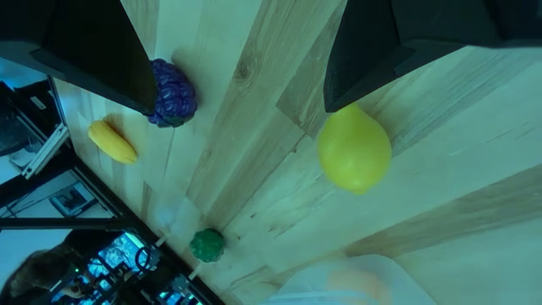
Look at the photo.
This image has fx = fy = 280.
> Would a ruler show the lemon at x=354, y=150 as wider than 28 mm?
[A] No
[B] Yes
B
